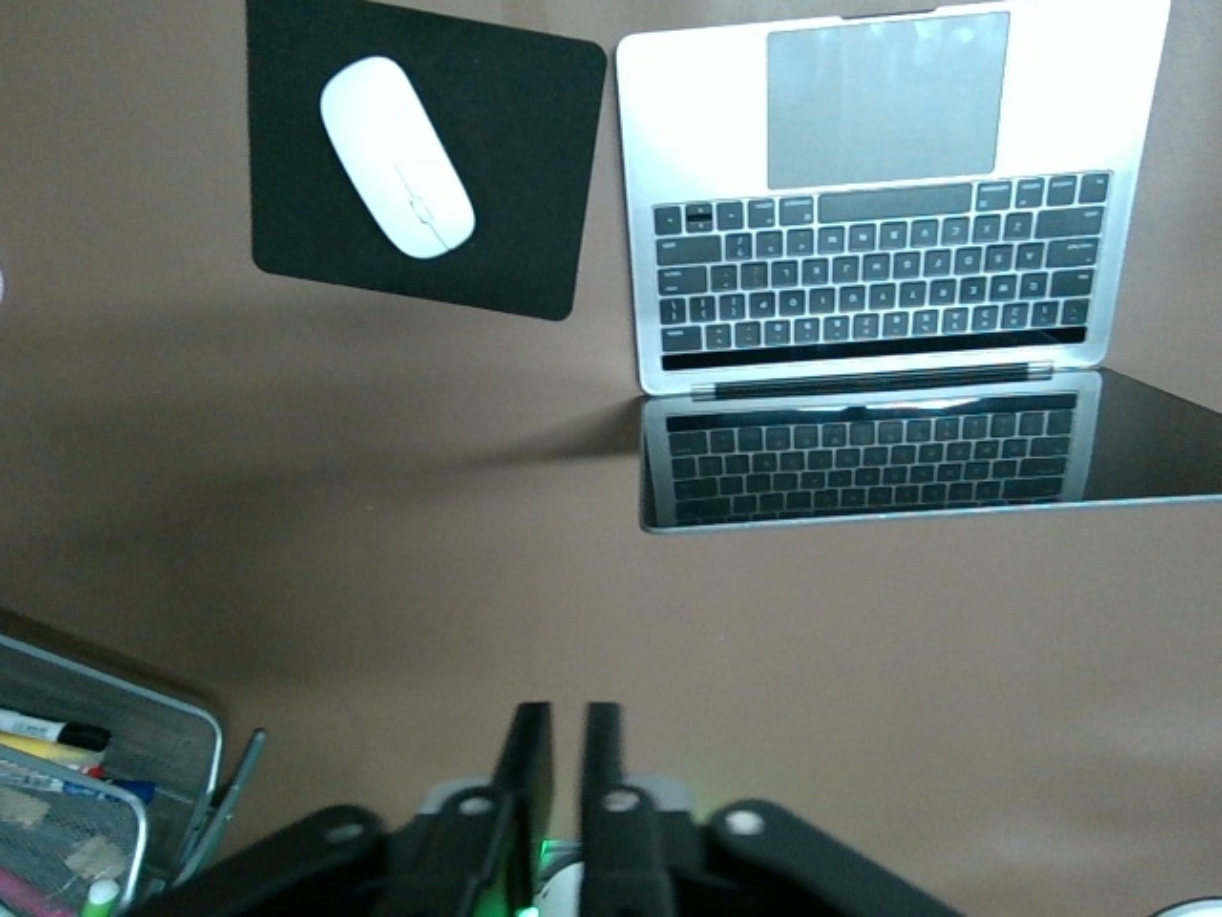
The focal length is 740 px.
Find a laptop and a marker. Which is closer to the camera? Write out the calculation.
Laptop: pixel (871, 199), depth ≈ 44.2 cm
Marker: pixel (86, 736), depth ≈ 56.4 cm
Depths: 44.2 < 56.4
Closer: laptop
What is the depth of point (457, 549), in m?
0.546
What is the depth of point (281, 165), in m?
0.447
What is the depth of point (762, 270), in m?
0.459
